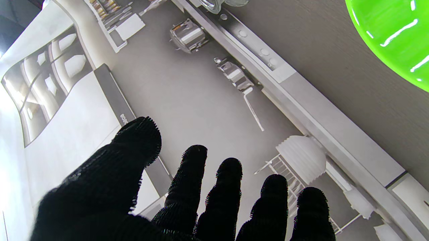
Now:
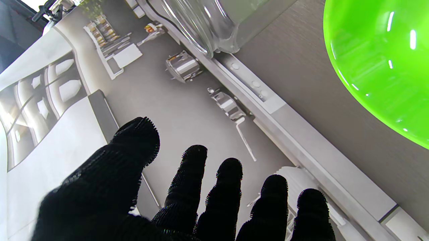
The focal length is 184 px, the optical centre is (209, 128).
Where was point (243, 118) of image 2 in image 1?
[251, 88]
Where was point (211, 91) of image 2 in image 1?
[218, 61]
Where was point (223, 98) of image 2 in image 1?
[230, 68]
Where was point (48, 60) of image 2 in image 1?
[50, 36]
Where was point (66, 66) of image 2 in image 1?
[69, 41]
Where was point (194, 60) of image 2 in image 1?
[199, 28]
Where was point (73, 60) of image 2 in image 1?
[75, 34]
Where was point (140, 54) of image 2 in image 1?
[143, 24]
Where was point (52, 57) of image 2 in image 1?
[54, 33]
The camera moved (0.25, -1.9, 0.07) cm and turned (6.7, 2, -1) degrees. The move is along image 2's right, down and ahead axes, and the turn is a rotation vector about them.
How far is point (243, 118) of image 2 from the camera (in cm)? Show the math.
Same point in image 1: (251, 88)
Lens distortion: small
Corrected for the turn = (251, 88) rotated by (-6.7, -2, 1) degrees = (244, 111)
Disparity in y = 111 - 118 = -7 px, too small to triangulate
Depth by eye: about 51.3 cm
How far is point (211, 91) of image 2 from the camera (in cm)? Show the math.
Same point in image 1: (218, 61)
Lens distortion: small
Corrected for the turn = (218, 61) rotated by (-6.7, -2, 1) degrees = (212, 85)
Disparity in y = 85 - 91 = -6 px, too small to triangulate
Depth by eye: about 56.8 cm
